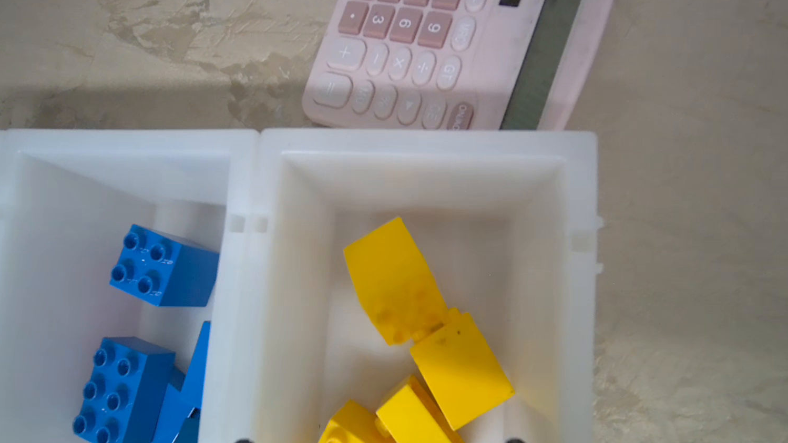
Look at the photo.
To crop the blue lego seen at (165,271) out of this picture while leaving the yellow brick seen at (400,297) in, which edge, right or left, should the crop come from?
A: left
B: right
A: left
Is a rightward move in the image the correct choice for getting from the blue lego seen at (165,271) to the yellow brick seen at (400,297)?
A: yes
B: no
A: yes
